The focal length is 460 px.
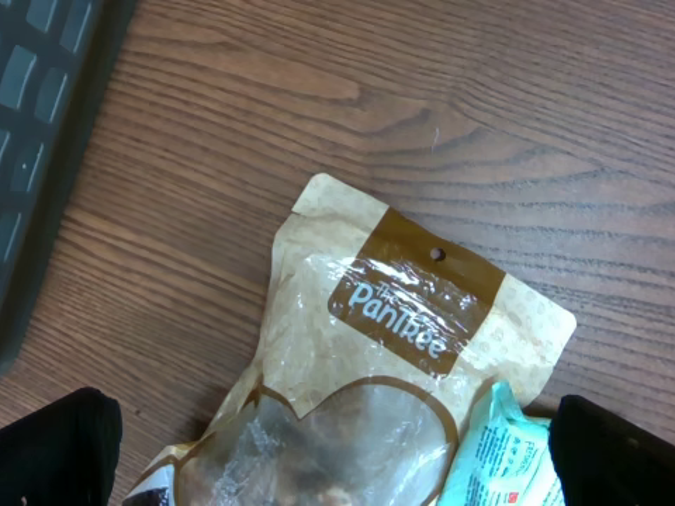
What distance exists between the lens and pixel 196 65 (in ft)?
0.865

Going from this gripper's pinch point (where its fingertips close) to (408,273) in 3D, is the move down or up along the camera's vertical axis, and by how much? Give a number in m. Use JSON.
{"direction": "up", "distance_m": 0.024}

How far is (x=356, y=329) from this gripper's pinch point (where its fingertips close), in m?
0.128

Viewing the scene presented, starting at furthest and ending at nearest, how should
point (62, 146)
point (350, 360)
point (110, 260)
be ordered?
1. point (110, 260)
2. point (62, 146)
3. point (350, 360)

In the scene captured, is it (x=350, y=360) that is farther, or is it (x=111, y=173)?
(x=111, y=173)

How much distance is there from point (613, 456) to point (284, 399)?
15.7 cm

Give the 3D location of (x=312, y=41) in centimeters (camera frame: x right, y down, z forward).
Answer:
(-1.4, -11.8, 25.5)

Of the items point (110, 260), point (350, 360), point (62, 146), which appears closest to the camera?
point (350, 360)

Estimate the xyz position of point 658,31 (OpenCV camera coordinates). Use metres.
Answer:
(0.163, -0.112, 0.232)

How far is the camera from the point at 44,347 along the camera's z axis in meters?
0.272

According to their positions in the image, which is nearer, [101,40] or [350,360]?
[350,360]

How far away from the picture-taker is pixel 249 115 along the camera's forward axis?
25.8cm

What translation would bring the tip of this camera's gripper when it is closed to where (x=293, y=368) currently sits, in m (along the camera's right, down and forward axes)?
(-0.019, 0.021, 0.121)

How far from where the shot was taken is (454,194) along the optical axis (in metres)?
0.242

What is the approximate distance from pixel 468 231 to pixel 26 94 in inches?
8.71

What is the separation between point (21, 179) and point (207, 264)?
0.325 feet

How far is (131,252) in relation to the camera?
26.6cm

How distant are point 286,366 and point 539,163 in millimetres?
164

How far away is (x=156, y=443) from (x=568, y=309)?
9.41 inches

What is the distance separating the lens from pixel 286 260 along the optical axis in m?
0.227

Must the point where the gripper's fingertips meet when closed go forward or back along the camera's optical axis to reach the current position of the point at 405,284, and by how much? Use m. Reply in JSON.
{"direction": "forward", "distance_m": 0.129}

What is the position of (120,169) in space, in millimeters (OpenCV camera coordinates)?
(-129, -50, 268)

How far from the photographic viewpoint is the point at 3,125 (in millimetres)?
195

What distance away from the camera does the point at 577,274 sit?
0.234 meters

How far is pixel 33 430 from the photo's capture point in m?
0.072

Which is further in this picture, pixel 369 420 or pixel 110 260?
pixel 110 260

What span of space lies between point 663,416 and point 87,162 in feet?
1.125
